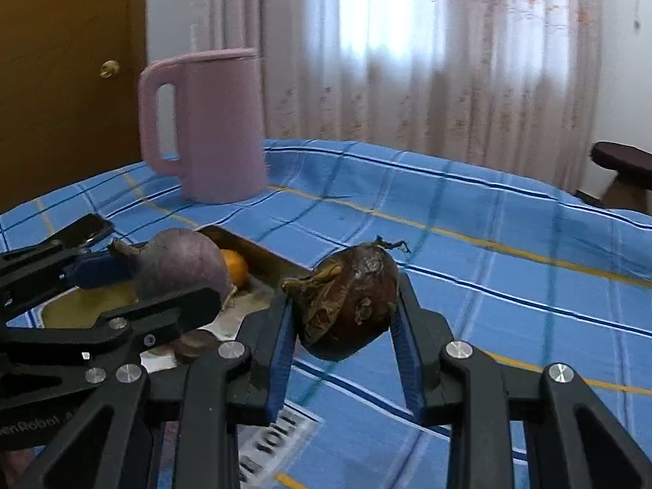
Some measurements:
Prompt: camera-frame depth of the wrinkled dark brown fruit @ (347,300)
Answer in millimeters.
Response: ~92 mm

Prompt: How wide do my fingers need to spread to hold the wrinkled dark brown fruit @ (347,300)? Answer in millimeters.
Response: ~33 mm

